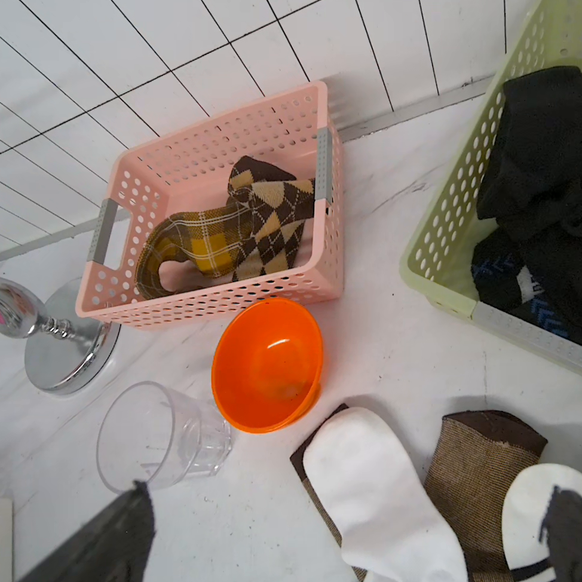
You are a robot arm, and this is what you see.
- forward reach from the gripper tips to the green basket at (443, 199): 254 mm
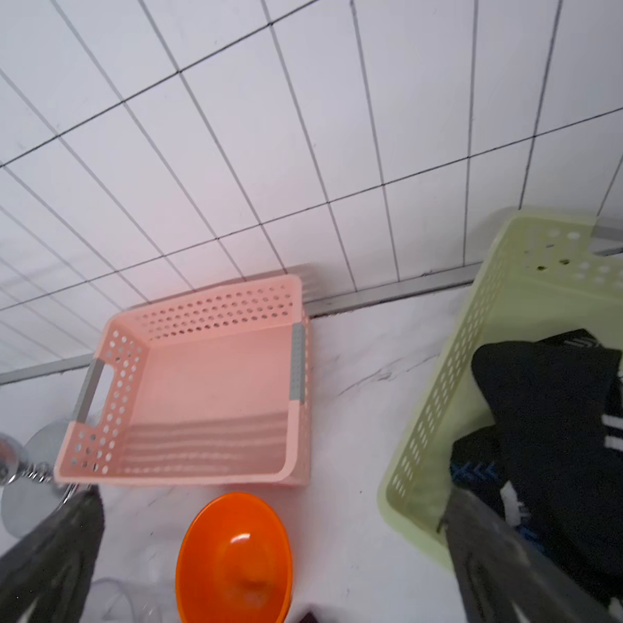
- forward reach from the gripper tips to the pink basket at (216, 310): 359 mm
